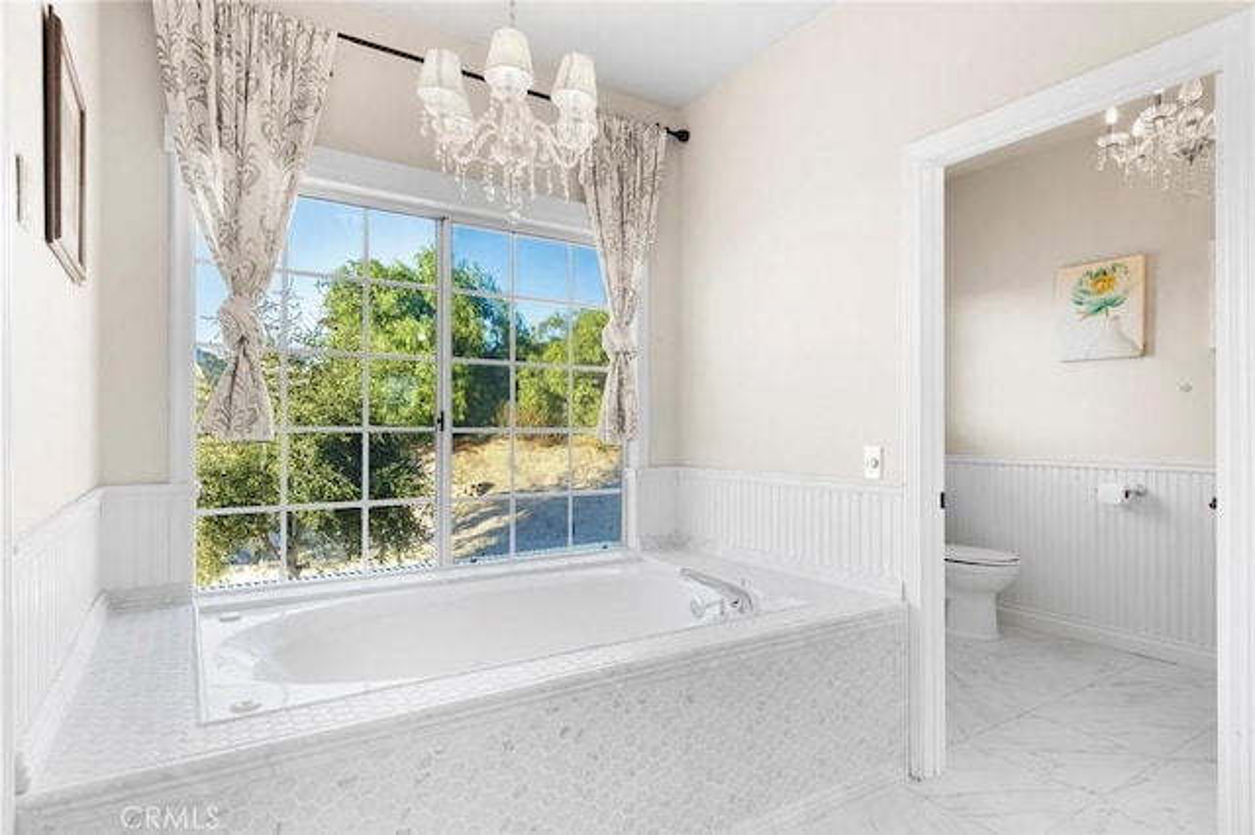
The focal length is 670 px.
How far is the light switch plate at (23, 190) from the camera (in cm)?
118.3
